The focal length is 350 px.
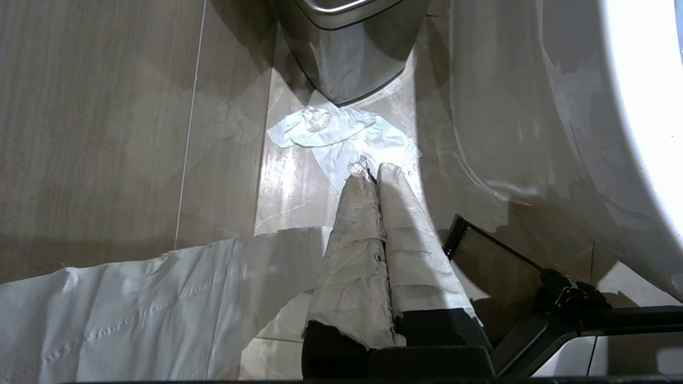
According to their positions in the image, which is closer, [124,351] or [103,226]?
[124,351]

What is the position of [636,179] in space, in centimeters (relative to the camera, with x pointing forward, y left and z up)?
(20.2, -17.2, 1.0)

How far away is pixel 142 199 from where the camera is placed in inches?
11.07

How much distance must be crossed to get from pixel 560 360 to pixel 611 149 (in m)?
0.241

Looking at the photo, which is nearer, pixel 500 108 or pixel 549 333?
pixel 549 333

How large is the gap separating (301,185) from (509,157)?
33.1cm

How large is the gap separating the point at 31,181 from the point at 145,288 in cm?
11.6

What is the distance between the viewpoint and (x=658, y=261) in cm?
22.3

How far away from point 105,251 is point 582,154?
34.6 centimetres

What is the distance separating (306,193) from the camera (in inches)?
24.01

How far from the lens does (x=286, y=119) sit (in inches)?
24.16

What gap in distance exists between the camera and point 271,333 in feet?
1.978

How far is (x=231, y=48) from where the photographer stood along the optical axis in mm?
441

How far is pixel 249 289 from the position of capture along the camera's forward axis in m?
0.248

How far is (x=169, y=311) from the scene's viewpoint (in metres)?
0.144

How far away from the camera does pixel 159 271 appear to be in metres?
0.132

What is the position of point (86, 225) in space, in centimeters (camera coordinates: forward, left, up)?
(22.4, 16.4, -1.9)

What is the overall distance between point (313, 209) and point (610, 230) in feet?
1.403

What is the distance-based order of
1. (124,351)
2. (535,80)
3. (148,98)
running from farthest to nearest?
1. (535,80)
2. (148,98)
3. (124,351)

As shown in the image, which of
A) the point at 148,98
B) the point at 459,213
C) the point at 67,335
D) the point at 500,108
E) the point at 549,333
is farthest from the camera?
the point at 459,213

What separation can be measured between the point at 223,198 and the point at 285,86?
0.262 metres

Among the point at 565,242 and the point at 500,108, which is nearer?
the point at 500,108

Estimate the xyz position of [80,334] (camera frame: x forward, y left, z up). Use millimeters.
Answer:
(97, 73, -38)
